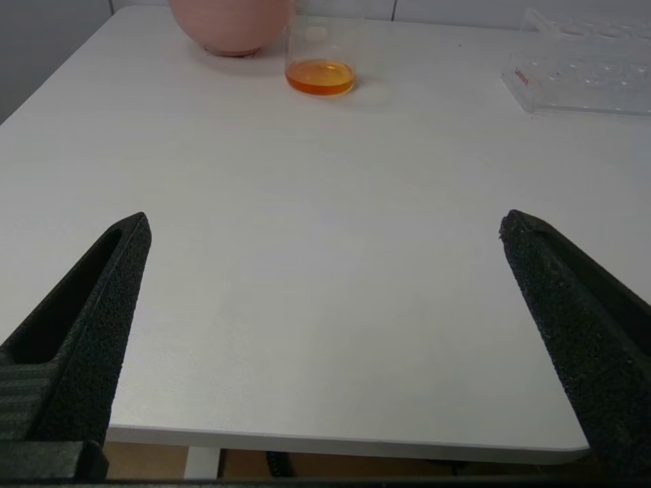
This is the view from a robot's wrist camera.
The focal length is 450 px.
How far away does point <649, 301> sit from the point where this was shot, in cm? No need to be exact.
29cm
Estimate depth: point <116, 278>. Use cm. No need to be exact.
9cm
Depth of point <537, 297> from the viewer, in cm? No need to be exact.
11cm
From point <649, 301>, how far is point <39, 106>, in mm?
507mm
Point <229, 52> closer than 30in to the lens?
Yes
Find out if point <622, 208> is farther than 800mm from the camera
No
